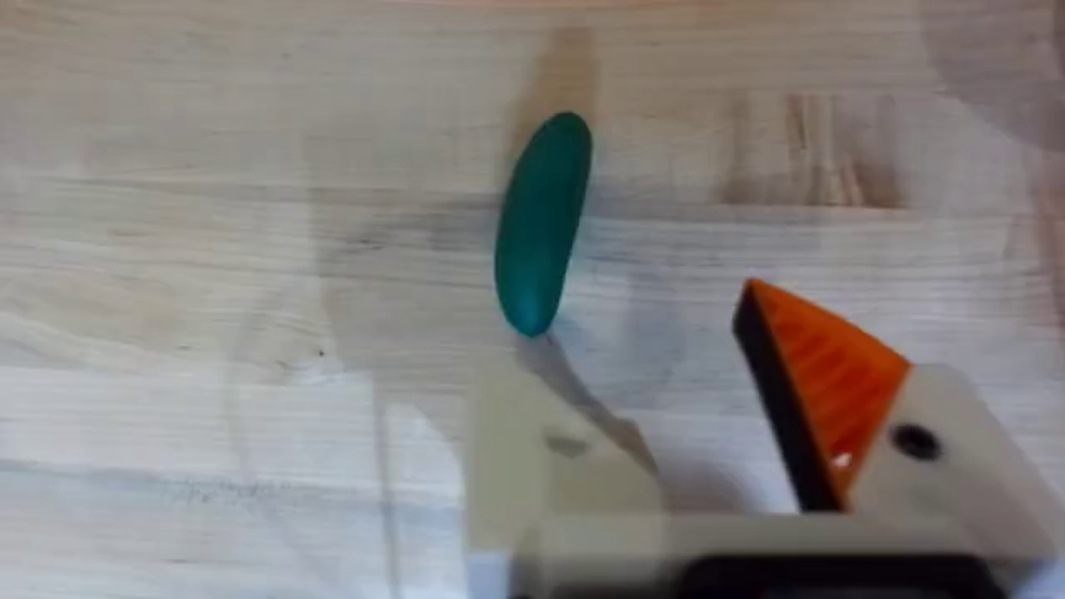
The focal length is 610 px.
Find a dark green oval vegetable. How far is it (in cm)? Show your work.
Pixel: (549, 180)
Endpoints: (514, 325), (565, 113)
Size in pixels = sqrt((565 - 514)**2 + (325 - 113)**2) = 218 px
Actual size ~ 8.9 cm
Distance from the camera = focal length * actual size / size in pixels = 610 * 8.9 / 218 = 24.9 cm
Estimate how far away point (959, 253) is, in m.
0.259
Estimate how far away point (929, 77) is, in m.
0.263
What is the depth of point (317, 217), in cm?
28.8
